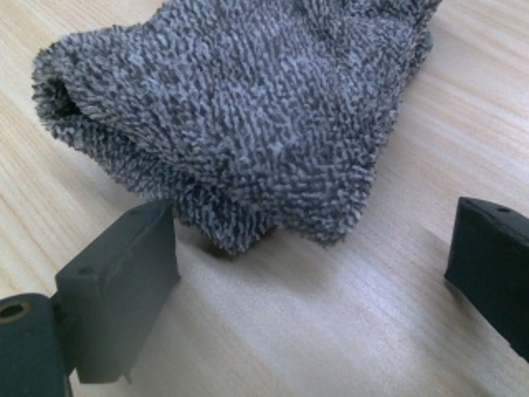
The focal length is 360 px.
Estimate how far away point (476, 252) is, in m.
0.079
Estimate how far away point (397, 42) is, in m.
0.102
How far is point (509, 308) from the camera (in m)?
0.071
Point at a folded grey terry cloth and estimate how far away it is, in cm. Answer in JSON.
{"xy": [247, 108], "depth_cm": 8.3}
